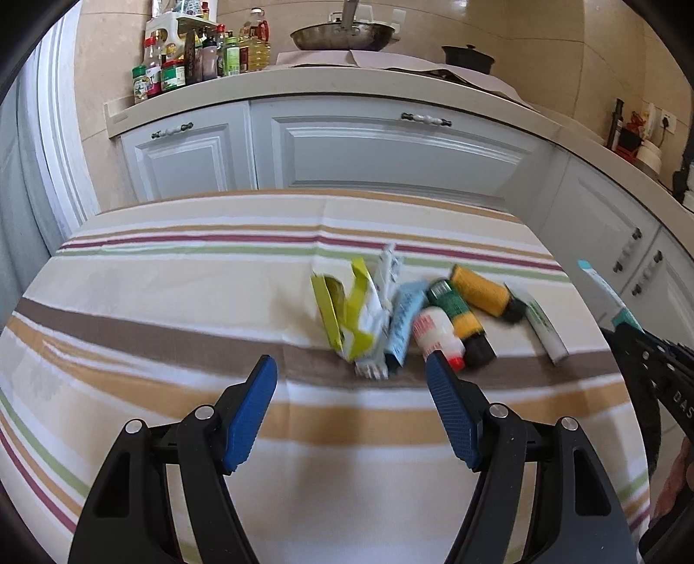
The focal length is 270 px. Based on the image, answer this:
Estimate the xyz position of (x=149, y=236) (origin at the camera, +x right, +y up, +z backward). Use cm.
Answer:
(-24.5, 6.6, -25.1)

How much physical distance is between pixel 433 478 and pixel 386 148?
619 mm

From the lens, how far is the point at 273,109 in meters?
0.46

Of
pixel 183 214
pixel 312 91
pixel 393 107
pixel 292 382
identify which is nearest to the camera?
pixel 292 382

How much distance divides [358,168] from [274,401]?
0.58 metres

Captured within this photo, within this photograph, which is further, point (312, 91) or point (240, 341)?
point (312, 91)

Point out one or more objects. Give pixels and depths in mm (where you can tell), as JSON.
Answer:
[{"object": "red cap", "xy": [456, 363]}, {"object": "green-and-yellow dark glass bottle", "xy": [460, 319]}, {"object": "torn yellow-green paper packet", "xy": [347, 313], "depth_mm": 154}, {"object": "black cap", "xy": [515, 311], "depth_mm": 179}, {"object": "crumpled light-blue sachet", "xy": [403, 319], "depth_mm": 164}]

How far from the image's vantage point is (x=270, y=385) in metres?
0.11

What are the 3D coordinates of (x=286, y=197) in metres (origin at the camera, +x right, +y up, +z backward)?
(-0.081, 0.119, -0.317)

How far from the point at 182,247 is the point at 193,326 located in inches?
4.52

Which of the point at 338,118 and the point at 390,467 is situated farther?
the point at 338,118

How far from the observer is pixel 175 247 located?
23.7 cm

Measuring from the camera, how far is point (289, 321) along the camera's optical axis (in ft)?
0.59

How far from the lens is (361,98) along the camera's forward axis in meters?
0.46

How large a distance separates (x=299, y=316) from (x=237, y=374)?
0.06 m

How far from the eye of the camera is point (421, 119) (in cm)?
47.9

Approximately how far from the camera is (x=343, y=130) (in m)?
0.52

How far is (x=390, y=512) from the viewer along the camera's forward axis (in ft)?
0.32
